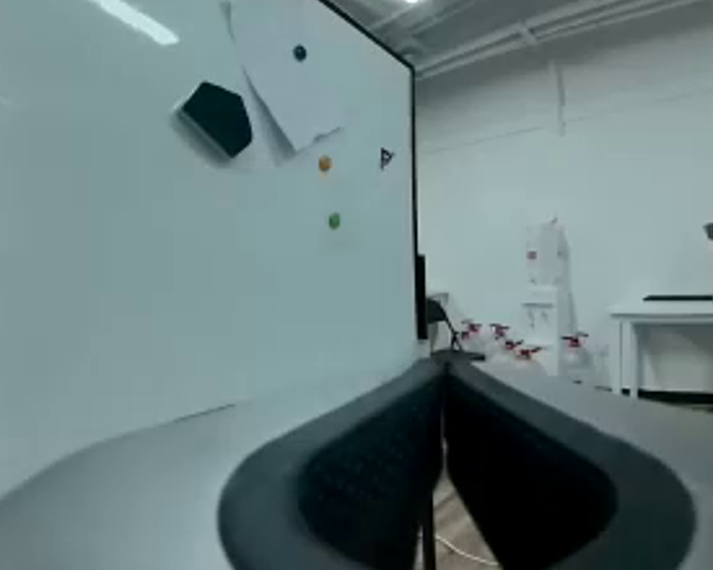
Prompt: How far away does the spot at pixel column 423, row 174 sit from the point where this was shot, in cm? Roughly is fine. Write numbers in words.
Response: Three hundred ninety-two centimetres

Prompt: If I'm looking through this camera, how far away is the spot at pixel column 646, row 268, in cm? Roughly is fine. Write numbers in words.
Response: Two hundred thirty-four centimetres

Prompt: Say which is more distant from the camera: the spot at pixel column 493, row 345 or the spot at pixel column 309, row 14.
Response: The spot at pixel column 493, row 345

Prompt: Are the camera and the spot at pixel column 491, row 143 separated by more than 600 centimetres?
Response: Nope

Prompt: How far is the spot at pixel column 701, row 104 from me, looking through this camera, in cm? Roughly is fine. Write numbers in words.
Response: One hundred eighty-six centimetres

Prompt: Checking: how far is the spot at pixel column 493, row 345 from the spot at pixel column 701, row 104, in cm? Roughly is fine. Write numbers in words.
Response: Two hundred thirty-six centimetres

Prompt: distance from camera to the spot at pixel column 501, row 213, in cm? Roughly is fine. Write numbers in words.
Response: Three hundred twenty-four centimetres

